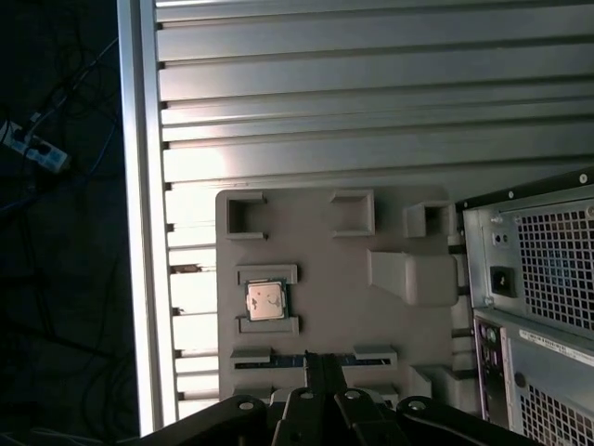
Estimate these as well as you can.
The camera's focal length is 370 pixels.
Looking through the camera, the cpu at (266, 301) is about 0.329 meters away.
From the viewpoint of this photo, the grey holder tray at (335, 278) is 0.343 meters away.
The distance from the camera to the spot at (483, 308) is 0.334 meters.
Measured from the camera, the ribbed metal table at (371, 111) is 0.357 meters away.
